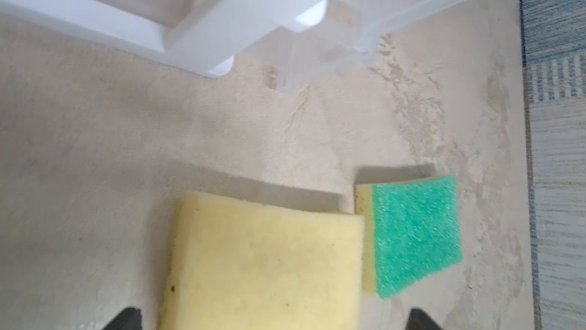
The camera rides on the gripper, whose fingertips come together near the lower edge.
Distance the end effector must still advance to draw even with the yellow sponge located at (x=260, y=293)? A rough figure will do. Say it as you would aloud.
four centimetres

